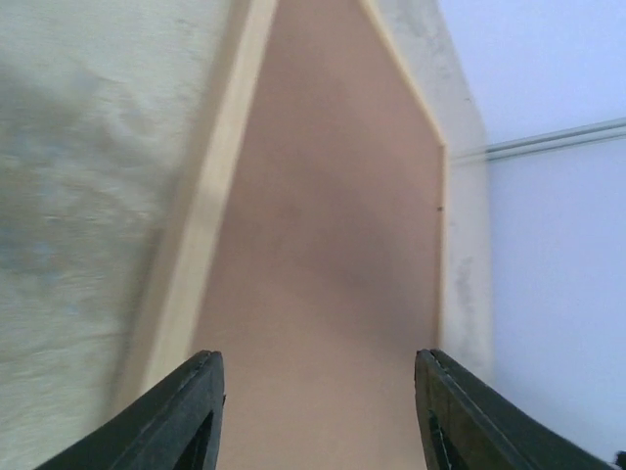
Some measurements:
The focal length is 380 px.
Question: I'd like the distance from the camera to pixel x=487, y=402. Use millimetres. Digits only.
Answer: 65

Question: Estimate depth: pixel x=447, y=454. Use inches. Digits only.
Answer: 3.1

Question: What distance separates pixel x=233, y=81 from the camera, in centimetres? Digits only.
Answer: 17.5

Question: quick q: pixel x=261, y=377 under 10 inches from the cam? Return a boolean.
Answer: true

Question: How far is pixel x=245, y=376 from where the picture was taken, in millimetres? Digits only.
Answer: 172

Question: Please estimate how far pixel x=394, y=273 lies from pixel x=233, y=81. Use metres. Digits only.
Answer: 0.208

